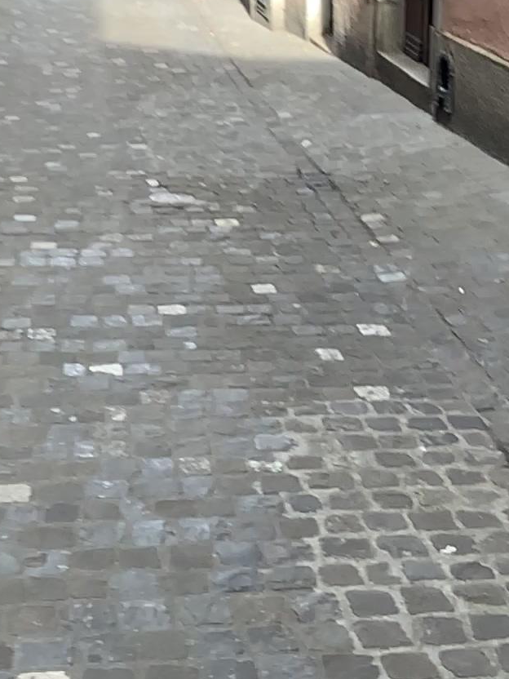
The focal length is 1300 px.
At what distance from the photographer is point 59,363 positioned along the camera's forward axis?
364 cm

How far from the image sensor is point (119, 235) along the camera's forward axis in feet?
15.5

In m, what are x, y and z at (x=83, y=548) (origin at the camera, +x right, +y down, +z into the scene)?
(-0.35, 0.42, 2.74)

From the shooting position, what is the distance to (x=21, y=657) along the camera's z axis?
7.84 ft

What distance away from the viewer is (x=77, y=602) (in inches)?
101

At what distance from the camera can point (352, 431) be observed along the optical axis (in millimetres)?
3305

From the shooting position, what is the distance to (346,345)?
382 cm

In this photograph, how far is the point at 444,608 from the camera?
259 cm

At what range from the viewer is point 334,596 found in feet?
8.58

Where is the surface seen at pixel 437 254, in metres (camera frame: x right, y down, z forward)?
(0.64, -0.30, 4.54)

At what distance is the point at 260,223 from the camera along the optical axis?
16.1ft
